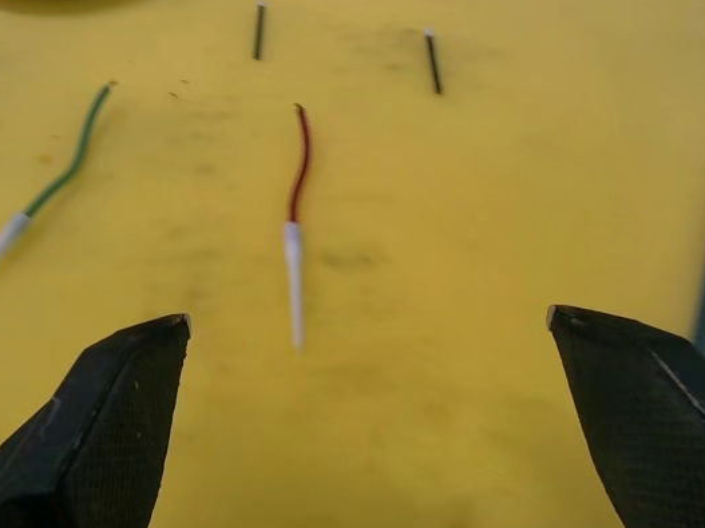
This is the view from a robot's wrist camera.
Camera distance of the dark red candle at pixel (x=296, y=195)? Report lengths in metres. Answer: Approximately 0.184 m
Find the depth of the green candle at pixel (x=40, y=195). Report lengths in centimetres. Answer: Approximately 17.4 cm
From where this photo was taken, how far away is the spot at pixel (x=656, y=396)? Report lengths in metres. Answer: Approximately 0.072 m
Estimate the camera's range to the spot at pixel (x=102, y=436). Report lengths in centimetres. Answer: Approximately 6.3 cm
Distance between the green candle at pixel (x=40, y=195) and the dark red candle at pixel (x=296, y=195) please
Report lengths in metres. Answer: Approximately 0.088 m
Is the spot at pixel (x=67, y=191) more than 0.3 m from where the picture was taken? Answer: No
